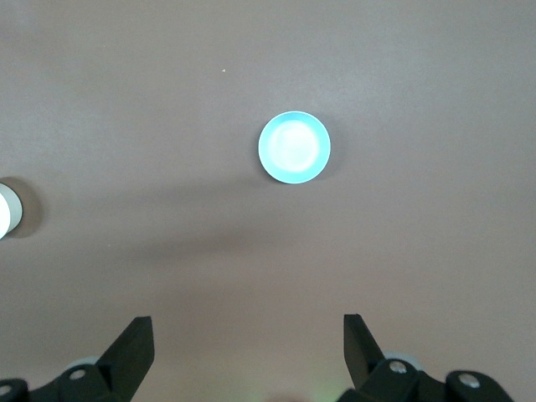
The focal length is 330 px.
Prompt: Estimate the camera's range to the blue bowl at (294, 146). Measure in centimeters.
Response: Approximately 58.4 cm.

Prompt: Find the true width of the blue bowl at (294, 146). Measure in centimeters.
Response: Approximately 12.8 cm.

